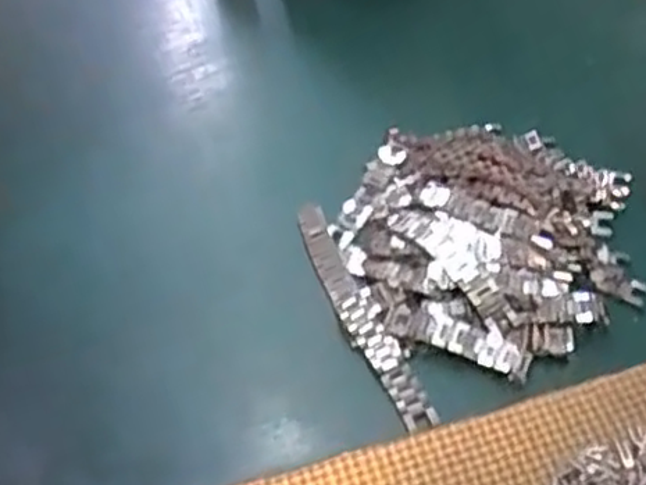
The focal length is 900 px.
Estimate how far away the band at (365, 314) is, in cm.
39.5
